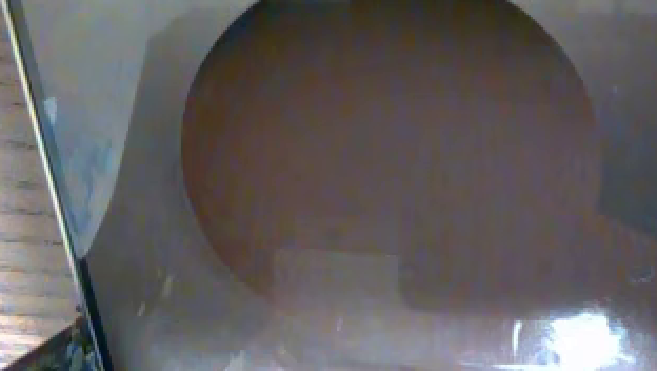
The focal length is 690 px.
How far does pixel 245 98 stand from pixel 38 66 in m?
0.022

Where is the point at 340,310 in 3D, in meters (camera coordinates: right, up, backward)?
(0.002, -0.015, -0.084)

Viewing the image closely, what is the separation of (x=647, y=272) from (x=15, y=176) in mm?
79

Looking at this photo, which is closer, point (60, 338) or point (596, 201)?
point (596, 201)

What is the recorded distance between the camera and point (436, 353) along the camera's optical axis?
86mm

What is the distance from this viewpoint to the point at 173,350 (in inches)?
3.57

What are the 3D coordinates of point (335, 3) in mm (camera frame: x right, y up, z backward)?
(1, 18, -67)

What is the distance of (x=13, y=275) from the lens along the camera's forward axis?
0.329 ft

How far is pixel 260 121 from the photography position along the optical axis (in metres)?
0.074

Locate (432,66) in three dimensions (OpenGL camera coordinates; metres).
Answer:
(0.011, 0.012, -0.069)

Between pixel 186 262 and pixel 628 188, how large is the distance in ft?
0.168

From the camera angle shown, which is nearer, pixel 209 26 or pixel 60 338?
pixel 209 26

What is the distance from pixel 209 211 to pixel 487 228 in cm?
3.1

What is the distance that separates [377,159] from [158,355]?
0.039 meters

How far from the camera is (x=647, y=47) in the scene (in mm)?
65

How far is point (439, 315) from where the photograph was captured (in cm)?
8.3

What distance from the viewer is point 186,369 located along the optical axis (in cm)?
9.2

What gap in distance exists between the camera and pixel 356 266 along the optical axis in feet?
0.266

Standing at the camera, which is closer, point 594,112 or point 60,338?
point 594,112

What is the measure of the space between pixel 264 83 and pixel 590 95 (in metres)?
0.034

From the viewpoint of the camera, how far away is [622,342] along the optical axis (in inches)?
3.22
